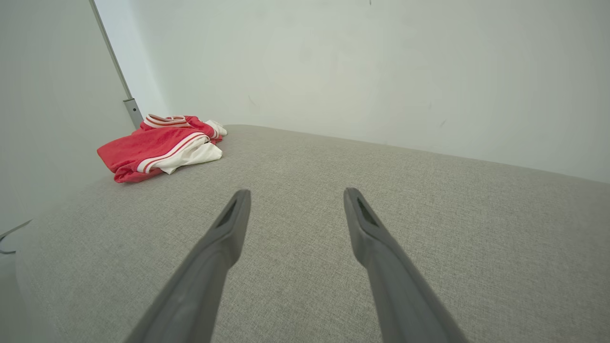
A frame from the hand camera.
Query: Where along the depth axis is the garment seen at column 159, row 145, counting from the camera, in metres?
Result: 0.409
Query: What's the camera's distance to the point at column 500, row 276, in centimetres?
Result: 18.3
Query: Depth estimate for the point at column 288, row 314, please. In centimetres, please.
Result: 18.3
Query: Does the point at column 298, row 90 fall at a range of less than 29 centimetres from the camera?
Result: Nope.
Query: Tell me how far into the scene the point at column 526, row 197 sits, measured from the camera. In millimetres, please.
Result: 259
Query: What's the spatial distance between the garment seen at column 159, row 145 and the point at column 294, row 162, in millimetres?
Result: 248
